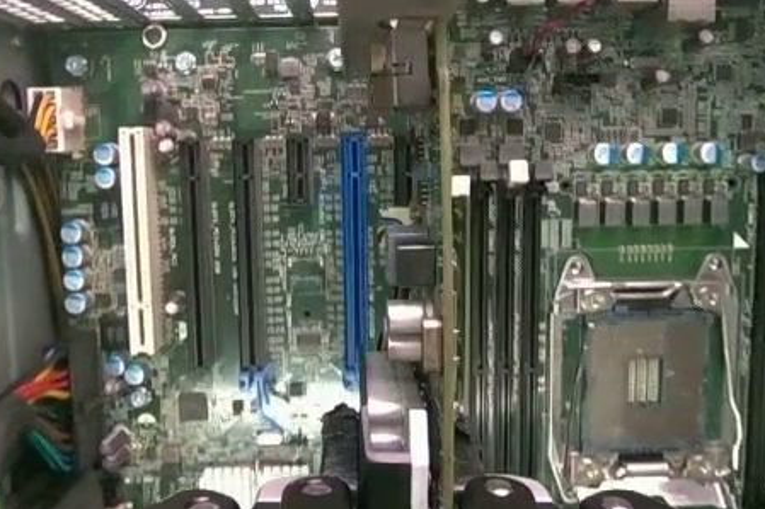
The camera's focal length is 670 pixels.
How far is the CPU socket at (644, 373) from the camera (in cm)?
27.3
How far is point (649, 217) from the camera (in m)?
0.26
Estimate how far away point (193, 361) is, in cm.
26.5
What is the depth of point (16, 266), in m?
0.24
